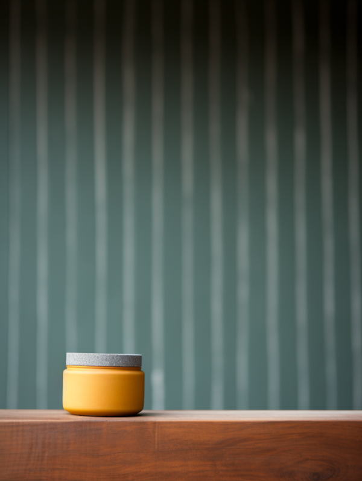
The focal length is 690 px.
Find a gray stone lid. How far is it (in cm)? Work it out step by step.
Position in the image: (104, 359)
Opposite edges: (66, 358), (141, 361)
Apparent span = √((141 − 66)² + (361 − 358)²) = 75 px
Real span ≈ 7.8 cm
Depth = focal length × real span ÷ apparent span = 690 × 7.8 ÷ 75 = 71.8 cm
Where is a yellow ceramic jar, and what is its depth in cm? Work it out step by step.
Position in the image: (103, 384)
Opposite edges: (63, 383), (144, 385)
Apparent span = √((144 − 63)² + (385 − 383)²) = 81 px
Real span ≈ 8.5 cm
Depth = focal length × real span ÷ apparent span = 690 × 8.5 ÷ 81 = 72.4 cm
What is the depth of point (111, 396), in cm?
71.1
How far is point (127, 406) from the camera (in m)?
0.72
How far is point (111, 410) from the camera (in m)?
0.71
